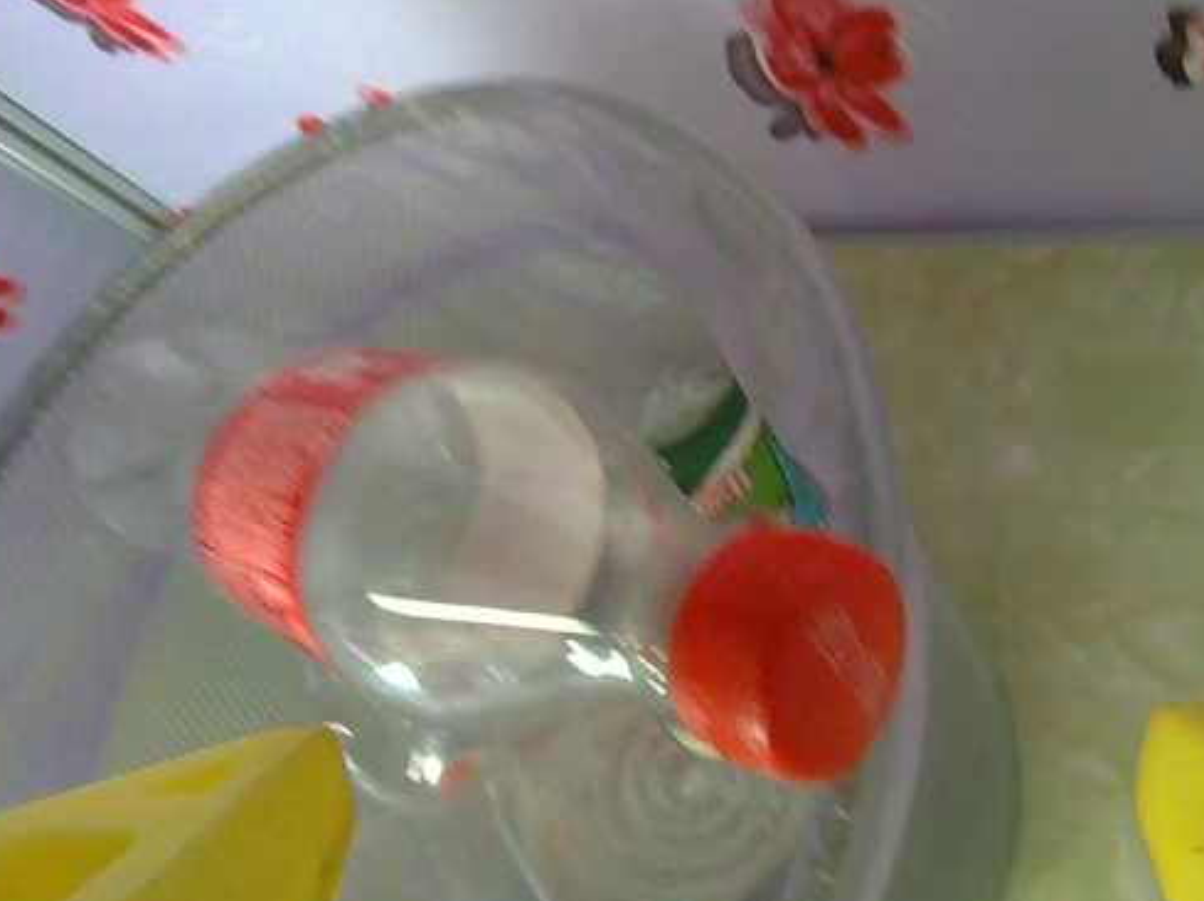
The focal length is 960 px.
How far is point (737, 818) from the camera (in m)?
0.191
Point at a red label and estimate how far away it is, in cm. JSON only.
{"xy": [276, 446], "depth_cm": 16.3}
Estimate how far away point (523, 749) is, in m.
0.206
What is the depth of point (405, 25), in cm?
48.6
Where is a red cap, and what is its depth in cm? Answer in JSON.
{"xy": [791, 626], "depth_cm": 11.1}
